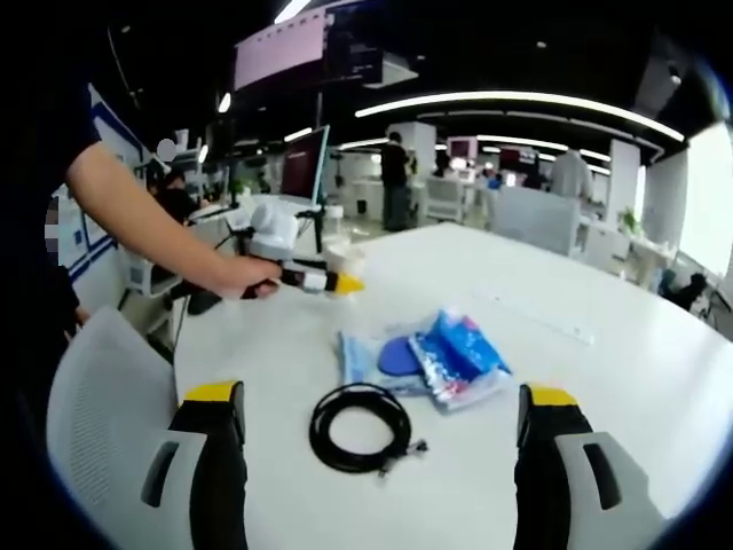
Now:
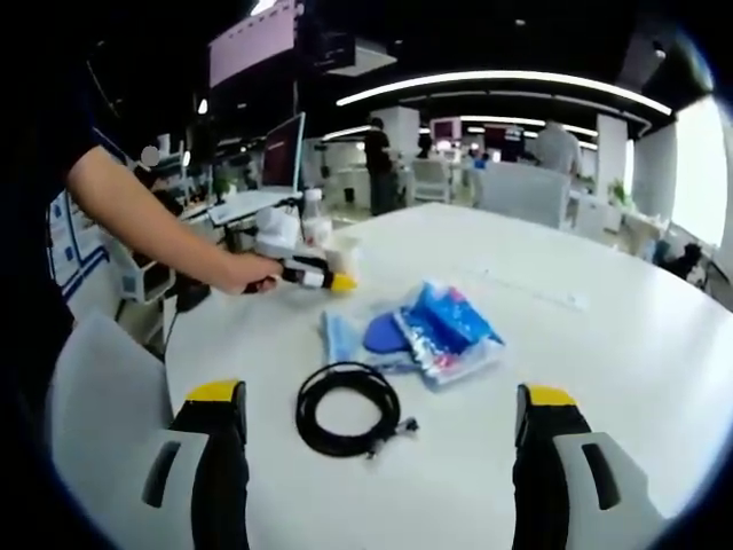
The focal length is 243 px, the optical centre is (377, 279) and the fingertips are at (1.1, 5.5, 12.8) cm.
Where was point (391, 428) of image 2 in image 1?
[402, 449]
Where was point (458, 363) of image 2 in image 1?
[468, 390]
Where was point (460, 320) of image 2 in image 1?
[472, 348]
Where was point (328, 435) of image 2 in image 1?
[341, 453]
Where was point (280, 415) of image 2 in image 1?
[294, 430]
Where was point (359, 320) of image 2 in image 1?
[374, 341]
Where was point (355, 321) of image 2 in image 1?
[371, 342]
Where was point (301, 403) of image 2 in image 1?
[316, 420]
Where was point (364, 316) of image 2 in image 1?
[380, 338]
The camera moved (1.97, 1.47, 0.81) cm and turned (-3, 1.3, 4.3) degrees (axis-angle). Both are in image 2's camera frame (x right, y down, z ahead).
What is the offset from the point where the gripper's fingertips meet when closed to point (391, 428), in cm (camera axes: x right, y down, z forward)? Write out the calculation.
In image 1: (402, 449)
Lens distortion: too large to triangulate
Estimated depth ≈ 19.6 cm
Right of the camera ≈ 1.3 cm
Down from the camera ≈ 13.9 cm
From the fingertips = (right, down, depth) − fingertips = (1.3, 13.9, 19.6) − (1.1, 5.5, 12.8) = (0.2, 8.4, 6.8) cm
If I closed now, would that point be between the fingertips? no
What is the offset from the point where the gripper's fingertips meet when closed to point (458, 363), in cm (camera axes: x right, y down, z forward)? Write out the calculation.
In image 1: (468, 390)
Lens distortion: too large to triangulate
Estimated depth ≈ 24.3 cm
Right of the camera ≈ 8.9 cm
Down from the camera ≈ 9.1 cm
From the fingertips = (right, down, depth) − fingertips = (8.9, 9.1, 24.3) − (1.1, 5.5, 12.8) = (7.8, 3.6, 11.5) cm
If I closed now, would that point be between the fingertips? no
